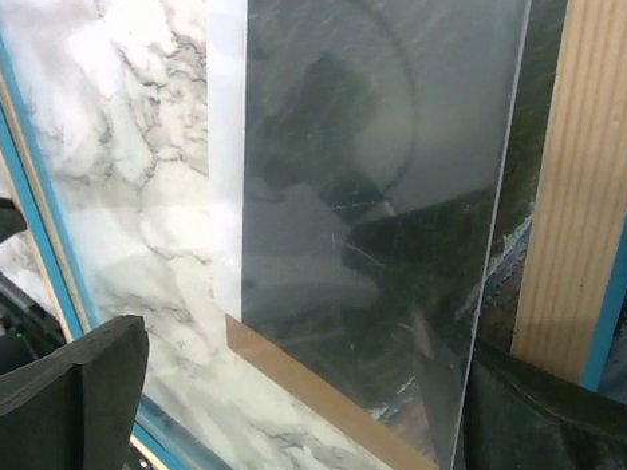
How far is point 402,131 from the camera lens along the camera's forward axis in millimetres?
131

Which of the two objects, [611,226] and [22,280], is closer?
[611,226]

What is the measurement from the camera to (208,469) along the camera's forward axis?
13.40 inches

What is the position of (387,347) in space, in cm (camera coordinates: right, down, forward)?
(2.4, 3.6, 16.7)

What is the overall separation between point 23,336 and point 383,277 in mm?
485

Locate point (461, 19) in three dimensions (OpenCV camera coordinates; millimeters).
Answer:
(31, -44, 110)

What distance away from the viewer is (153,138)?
223 millimetres

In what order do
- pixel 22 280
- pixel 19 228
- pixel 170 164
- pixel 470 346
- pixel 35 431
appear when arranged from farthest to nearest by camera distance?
pixel 22 280, pixel 19 228, pixel 170 164, pixel 470 346, pixel 35 431

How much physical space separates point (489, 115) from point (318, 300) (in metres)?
0.090

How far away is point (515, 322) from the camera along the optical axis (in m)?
0.131

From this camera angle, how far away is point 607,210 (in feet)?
0.308

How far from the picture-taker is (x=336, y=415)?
0.207m

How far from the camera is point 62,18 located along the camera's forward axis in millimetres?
234

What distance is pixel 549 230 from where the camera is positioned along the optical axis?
0.342 ft

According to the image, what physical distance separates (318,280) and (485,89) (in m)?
0.086

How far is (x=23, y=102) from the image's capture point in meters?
0.302

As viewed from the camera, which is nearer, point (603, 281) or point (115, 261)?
point (603, 281)

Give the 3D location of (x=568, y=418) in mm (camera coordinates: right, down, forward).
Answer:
(36, 26, 73)

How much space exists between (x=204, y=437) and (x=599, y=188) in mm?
299

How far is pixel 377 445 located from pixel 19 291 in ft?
1.572

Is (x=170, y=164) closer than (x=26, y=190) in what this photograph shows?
Yes

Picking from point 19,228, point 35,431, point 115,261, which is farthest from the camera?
point 19,228

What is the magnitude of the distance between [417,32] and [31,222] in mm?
300
